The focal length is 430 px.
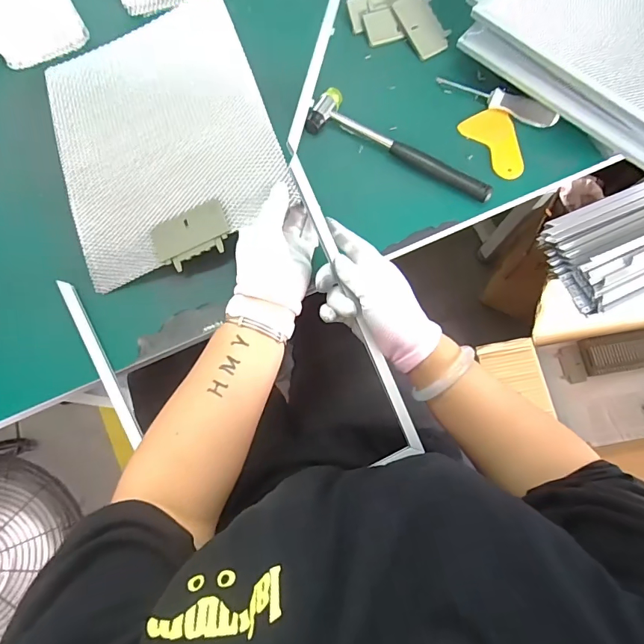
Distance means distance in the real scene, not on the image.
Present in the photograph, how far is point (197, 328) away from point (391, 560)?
324 millimetres

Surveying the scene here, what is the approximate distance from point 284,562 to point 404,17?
650 mm

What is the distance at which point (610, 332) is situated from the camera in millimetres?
1039

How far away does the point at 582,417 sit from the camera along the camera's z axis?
1.01 metres

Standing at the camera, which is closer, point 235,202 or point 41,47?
point 235,202

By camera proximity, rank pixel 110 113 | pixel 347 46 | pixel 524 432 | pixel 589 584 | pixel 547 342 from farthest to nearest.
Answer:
pixel 547 342 > pixel 347 46 > pixel 110 113 > pixel 524 432 > pixel 589 584

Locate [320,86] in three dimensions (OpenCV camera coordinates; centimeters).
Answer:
(-0.1, -31.0, 56.0)

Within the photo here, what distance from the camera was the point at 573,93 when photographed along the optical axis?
0.50 m

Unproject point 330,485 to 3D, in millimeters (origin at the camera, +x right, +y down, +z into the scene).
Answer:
(6, 123, 321)

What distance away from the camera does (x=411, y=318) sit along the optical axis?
418mm

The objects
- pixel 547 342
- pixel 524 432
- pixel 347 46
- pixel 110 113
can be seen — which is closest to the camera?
pixel 524 432

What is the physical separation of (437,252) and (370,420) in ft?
2.92

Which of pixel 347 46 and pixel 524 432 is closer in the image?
pixel 524 432

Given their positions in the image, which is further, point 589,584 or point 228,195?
point 228,195

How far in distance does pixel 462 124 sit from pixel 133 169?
1.341 ft

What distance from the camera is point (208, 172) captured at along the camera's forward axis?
471 millimetres

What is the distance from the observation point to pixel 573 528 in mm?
306

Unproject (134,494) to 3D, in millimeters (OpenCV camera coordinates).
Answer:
(-147, 136, 335)

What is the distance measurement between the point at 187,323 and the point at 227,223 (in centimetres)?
12.1

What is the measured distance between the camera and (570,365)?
3.321ft

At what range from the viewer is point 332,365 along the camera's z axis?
1.867 ft

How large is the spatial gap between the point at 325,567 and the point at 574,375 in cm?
96.8

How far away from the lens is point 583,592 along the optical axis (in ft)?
0.72
